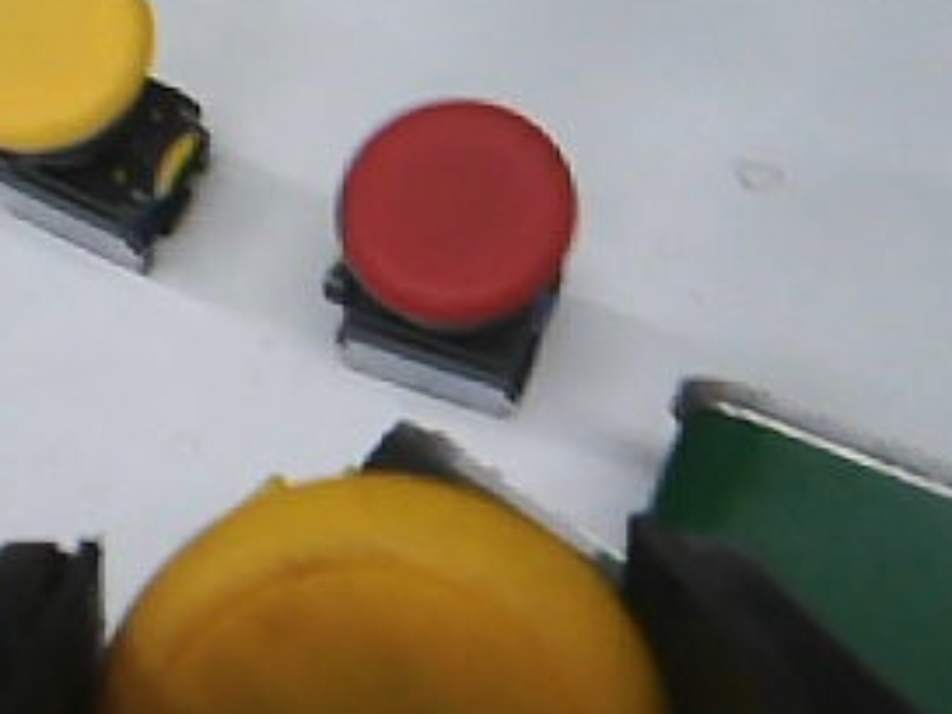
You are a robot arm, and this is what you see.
For my lab report, what is the width of the red button at [460, 201], in cm? Tell me briefly.

Somewhere near 3.7cm.

